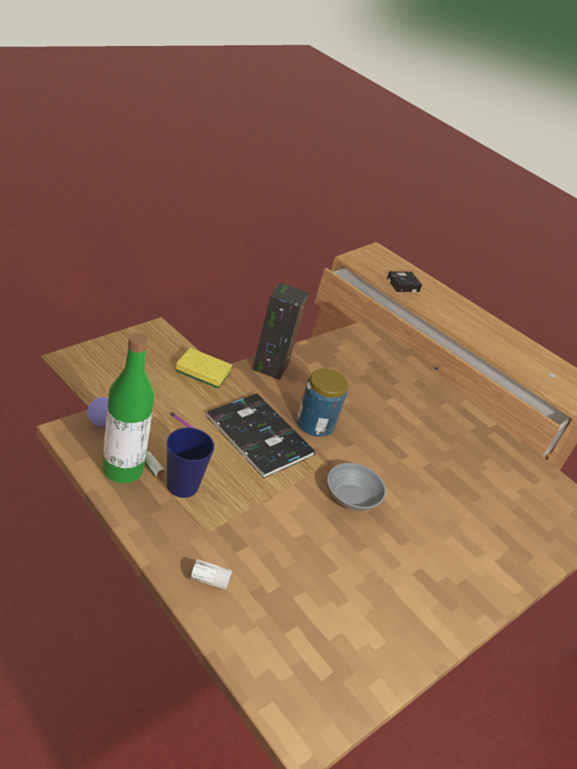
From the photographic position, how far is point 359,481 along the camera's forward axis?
149.4cm

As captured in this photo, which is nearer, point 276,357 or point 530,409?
point 276,357

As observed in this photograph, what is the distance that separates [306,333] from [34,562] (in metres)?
1.63

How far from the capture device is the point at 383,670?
1197 mm

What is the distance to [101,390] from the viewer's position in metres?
1.55

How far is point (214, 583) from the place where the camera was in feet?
4.03

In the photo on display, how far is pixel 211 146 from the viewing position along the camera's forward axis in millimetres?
4742

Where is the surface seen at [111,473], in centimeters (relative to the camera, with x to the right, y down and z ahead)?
(-31.7, 16.0, 135.9)

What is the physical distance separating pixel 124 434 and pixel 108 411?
0.157ft

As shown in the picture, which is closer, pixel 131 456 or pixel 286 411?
pixel 131 456

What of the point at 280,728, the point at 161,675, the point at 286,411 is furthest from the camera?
the point at 161,675

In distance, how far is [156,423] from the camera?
150.8 centimetres

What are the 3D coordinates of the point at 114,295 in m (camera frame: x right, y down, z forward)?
(-0.757, -0.387, 3.295)

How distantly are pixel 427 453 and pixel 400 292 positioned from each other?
0.83 metres

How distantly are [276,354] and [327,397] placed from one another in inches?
8.00

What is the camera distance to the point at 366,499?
1.47 meters

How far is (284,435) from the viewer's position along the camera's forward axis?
5.064ft
